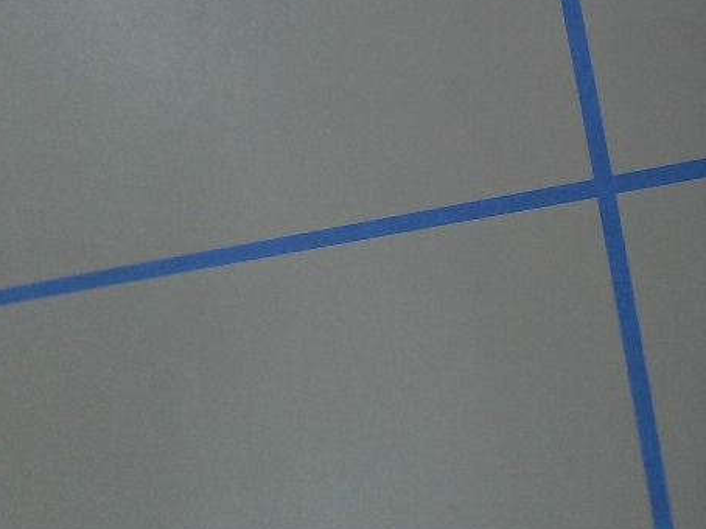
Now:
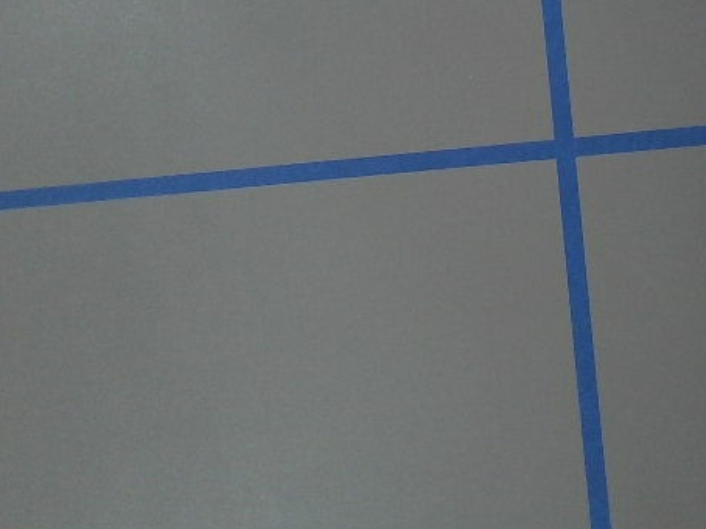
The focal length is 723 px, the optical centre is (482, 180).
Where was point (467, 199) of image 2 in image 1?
[514, 244]
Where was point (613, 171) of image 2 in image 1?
[654, 205]
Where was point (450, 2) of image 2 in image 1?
[480, 56]
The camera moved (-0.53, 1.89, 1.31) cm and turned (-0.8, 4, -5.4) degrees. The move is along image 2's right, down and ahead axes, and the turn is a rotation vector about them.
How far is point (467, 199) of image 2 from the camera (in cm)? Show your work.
In image 1: (514, 244)
Lens distortion: small
Without the rotation = (514, 244) rotated by (0.8, -4, 5.4) degrees = (458, 234)
Parallax in y = 234 - 199 = 35 px
Pixels from centre = 234 - 180 = 54 px
Depth = (focal length * move down - pixels from centre * move ahead) / parallax = (723 * 1.89 - 54 * 1.31) / 35 = (1366.47 - 70.74) / 35 = 1295.73 / 35 = 37.0 cm
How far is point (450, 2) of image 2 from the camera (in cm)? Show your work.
In image 1: (480, 56)
Lens distortion: small
Without the rotation = (480, 56) rotated by (0.8, -4, 5.4) degrees = (442, 43)
Parallax in y = 43 - 2 = 41 px
Pixels from centre = 43 - 180 = -137 px
Depth = (focal length * move down - pixels from centre * move ahead) / parallax = (723 * 1.89 - (-137) * 1.31) / 41 = (1366.47 - (-179.47)) / 41 = 1545.94 / 41 = 37.7 cm
